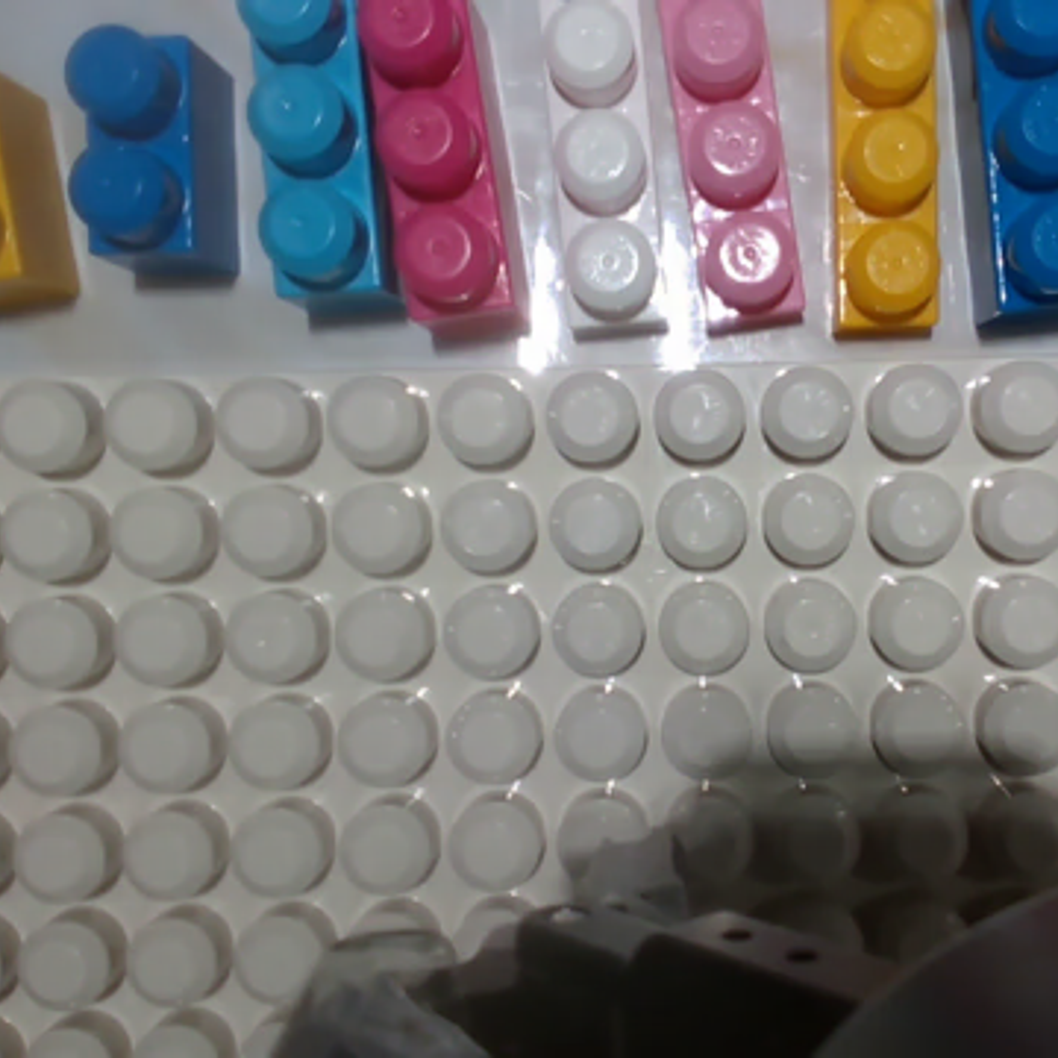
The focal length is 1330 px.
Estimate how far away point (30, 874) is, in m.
0.39
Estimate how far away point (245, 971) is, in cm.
39.9
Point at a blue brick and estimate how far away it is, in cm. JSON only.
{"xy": [157, 166], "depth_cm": 37.7}
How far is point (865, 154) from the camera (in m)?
0.39
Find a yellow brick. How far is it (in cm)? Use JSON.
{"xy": [874, 136], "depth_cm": 38.7}
